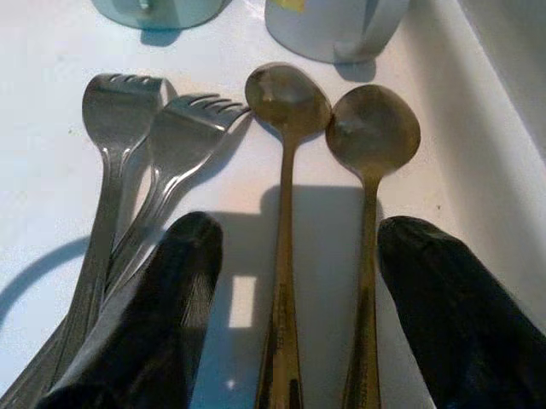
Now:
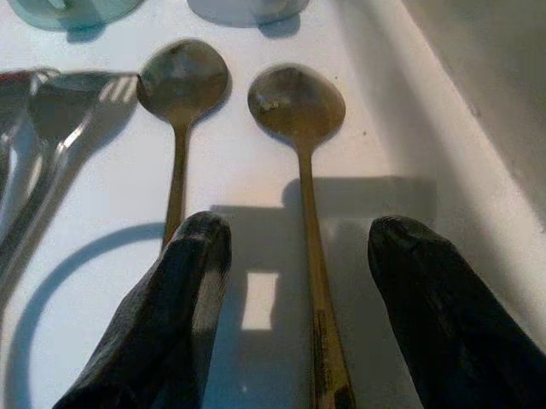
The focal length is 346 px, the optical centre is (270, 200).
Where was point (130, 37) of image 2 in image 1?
[208, 50]
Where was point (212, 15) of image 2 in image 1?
[293, 45]
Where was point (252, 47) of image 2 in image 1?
[328, 84]
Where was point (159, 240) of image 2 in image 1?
hidden
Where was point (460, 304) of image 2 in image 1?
on the gripper
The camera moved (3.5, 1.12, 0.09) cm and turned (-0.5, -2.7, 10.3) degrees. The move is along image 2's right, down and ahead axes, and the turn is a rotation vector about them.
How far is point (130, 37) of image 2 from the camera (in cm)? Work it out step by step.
Same point in image 1: (208, 50)
Lens distortion: small
Without the rotation = (208, 50) rotated by (0.5, 2.7, -10.3) degrees = (199, 60)
Parallax in x = 199 − 130 = 69 px
Pixels from centre = 199 − 270 = -71 px
Depth = (focal length × move right − pixels from centre × move ahead) / parallax = (346 × 3.5 − (-71) × 0.09) / 69 = (1211 − (-6.39)) / 69 = 1217.39 / 69 = 17.6 cm
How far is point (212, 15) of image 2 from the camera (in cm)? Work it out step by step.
Same point in image 1: (293, 45)
Lens distortion: small
Without the rotation = (293, 45) rotated by (0.5, 2.7, -10.3) degrees = (281, 38)
Parallax in x = 281 − 212 = 69 px
Pixels from centre = 281 − 270 = 11 px
Depth = (focal length × move right − pixels from centre × move ahead) / parallax = (346 × 3.5 − 11 × 0.09) / 69 = (1211 − 0.99) / 69 = 1210.01 / 69 = 17.5 cm
